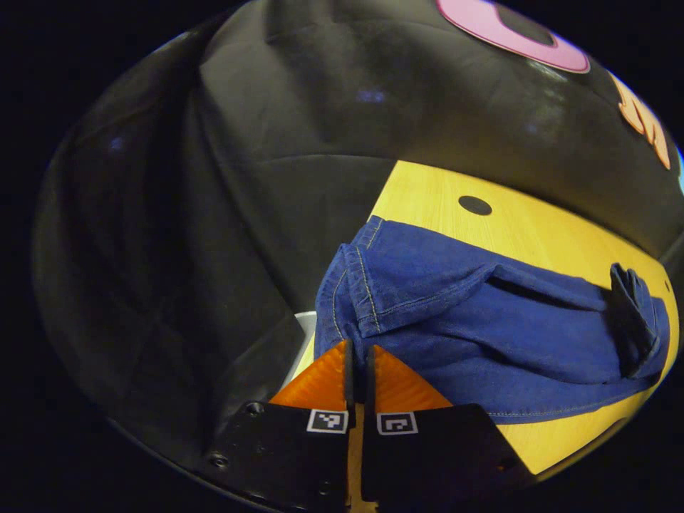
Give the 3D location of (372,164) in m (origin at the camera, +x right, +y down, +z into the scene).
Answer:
(0.062, -0.224, 0.448)

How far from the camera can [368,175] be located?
1.551ft

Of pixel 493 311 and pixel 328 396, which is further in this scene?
pixel 493 311

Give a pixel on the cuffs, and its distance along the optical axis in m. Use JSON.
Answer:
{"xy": [353, 285], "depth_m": 0.169}

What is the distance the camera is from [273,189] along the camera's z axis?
1.594ft

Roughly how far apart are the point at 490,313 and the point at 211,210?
524 mm

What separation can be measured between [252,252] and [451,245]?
1.645 ft

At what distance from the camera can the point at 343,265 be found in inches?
7.37

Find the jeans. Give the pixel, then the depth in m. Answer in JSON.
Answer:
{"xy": [478, 320], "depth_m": 0.149}

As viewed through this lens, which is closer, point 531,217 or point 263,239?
point 531,217

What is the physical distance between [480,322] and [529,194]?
1.363 ft

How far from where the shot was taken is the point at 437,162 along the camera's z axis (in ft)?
1.301

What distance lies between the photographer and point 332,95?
0.329 m

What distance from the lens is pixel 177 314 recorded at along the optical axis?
390 millimetres

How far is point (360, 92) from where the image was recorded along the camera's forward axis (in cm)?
31.5

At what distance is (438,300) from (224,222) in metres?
0.485

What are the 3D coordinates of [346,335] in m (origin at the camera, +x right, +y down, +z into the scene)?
(0.002, 0.061, 0.145)

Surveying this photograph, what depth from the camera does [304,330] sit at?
82.7 cm

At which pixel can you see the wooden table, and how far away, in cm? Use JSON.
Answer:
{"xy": [521, 228], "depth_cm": 26.3}
